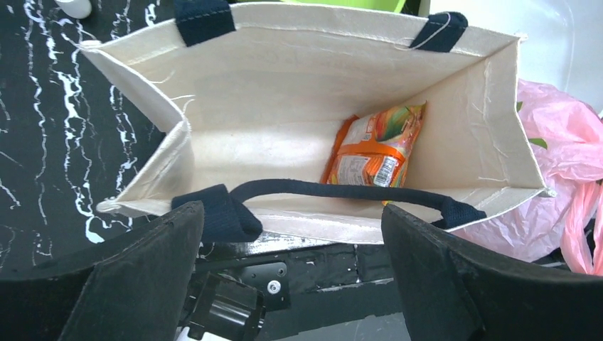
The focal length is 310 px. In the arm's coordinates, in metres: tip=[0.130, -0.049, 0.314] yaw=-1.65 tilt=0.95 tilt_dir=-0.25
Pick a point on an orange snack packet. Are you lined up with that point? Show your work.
Orange snack packet: pixel (373, 145)
Going straight down, the gripper lands at: (246, 196)
Offset right in the picture ≈ 0.149 m
Offset up in the picture ≈ 0.064 m
Picture right, in the arm's axes = (cos(yaw), sin(yaw)) = (cos(-1.65), sin(-1.65)) = (-0.079, -0.997)
Picture up, in the arm's axes = (-sin(yaw), cos(yaw)) = (0.997, -0.079)
Move = offset right · picture right + offset up · picture up = 0.149 · (-0.079, -0.997) + 0.064 · (0.997, -0.079) = (0.052, -0.154) m
Goal = tip + move = (0.130, -0.049) + (0.052, -0.154) = (0.182, -0.203) m
Distance to move = √(0.052² + (-0.154)²) = 0.163 m
Lined up (within 0.02 m)? 0.163 ≥ 0.02, so no
